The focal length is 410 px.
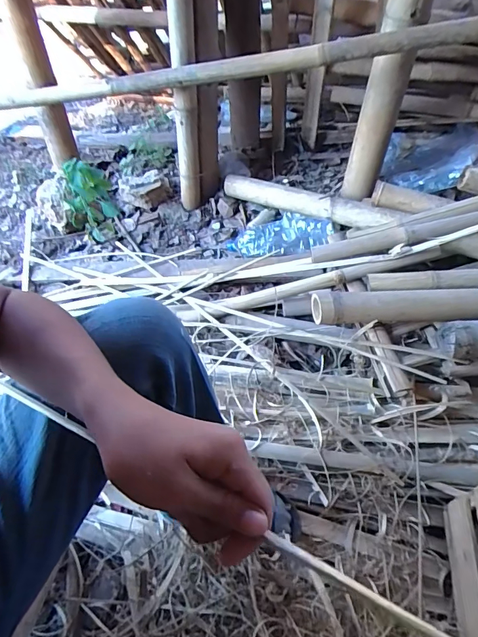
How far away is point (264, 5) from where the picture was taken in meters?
1.47

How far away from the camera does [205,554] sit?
0.70 metres

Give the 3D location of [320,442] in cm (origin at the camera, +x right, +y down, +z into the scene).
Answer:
(16.2, 24.5, 81.9)

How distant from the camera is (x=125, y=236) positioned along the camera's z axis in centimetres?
126.0

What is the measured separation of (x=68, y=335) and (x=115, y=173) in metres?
1.26

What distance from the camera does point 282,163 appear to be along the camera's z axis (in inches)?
57.21

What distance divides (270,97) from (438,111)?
0.63 m

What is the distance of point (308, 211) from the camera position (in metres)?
1.21

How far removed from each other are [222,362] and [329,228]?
0.52m

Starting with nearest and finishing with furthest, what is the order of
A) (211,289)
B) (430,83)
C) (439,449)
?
(439,449)
(211,289)
(430,83)

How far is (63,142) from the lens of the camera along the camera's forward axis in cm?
130.5

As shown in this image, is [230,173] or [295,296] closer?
[295,296]

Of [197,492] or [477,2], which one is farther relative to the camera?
[477,2]

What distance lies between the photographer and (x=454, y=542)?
2.144ft

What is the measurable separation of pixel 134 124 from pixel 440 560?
1.72 meters

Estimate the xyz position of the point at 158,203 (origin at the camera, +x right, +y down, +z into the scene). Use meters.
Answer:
(-0.258, -0.370, 1.326)

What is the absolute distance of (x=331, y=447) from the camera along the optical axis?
2.657 ft

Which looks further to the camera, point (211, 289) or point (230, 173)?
point (230, 173)

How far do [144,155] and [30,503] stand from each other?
1.35m

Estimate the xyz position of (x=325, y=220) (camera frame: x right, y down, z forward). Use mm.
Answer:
(247, -279, 1182)

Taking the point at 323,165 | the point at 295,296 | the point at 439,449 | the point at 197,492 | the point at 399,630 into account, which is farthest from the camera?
the point at 323,165

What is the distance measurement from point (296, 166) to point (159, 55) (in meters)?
0.74

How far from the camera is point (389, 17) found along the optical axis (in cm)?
95.4
